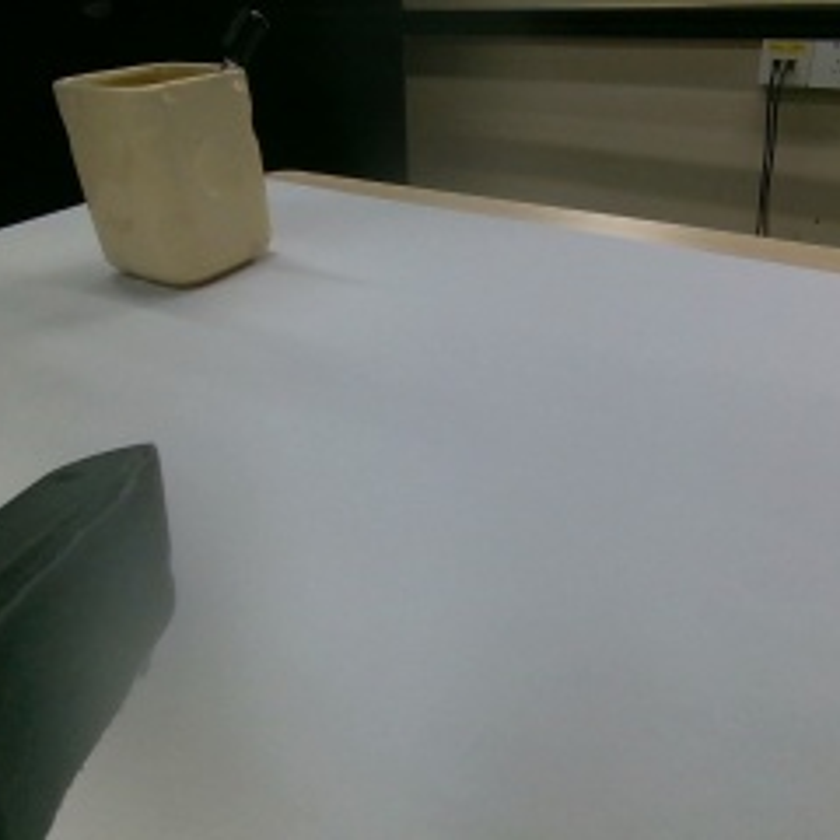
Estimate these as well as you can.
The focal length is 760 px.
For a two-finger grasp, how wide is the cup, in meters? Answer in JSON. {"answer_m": 0.097}
